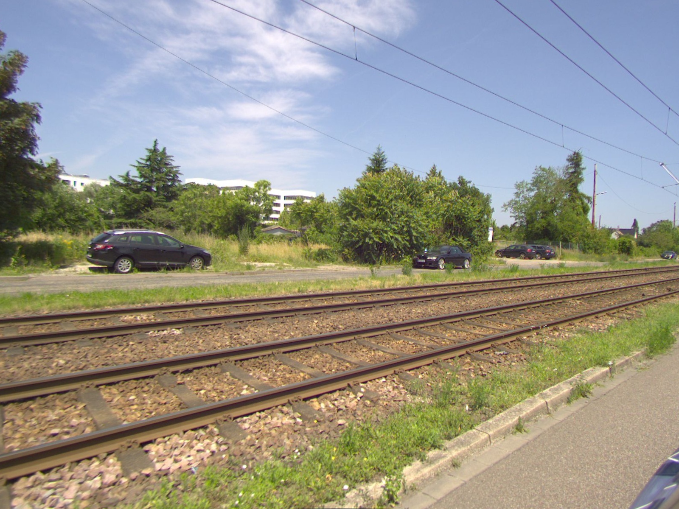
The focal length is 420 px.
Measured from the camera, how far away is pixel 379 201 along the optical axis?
2288 centimetres

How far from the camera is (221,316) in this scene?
7189 mm

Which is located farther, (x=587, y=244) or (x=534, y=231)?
(x=534, y=231)

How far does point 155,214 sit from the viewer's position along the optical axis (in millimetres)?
75134

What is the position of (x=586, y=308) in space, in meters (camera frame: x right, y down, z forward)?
(6.06, 1.28, 10.30)

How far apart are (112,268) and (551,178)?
6946 centimetres

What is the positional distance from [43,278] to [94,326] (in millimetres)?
8833

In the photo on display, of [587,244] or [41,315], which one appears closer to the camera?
[41,315]

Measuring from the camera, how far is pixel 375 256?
23.5 m

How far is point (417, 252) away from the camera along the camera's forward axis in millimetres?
24846

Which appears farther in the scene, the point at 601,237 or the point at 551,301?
the point at 601,237

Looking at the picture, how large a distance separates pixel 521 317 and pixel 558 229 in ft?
221

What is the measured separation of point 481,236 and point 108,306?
2755 cm

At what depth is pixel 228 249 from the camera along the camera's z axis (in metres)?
24.0

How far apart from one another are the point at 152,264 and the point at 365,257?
1116cm

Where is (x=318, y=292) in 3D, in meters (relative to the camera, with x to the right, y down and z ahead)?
(-0.50, 0.88, 10.33)

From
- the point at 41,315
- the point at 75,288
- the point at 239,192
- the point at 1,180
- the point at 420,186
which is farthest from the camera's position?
the point at 239,192

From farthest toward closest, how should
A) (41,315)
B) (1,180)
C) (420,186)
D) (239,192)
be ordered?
1. (239,192)
2. (420,186)
3. (1,180)
4. (41,315)

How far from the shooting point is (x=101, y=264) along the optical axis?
48.4 feet

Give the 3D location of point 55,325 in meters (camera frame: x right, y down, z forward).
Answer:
(-4.51, 1.09, 6.75)

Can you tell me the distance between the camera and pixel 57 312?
274 inches

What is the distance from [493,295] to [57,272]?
1418 centimetres

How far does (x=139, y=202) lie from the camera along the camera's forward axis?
261 feet
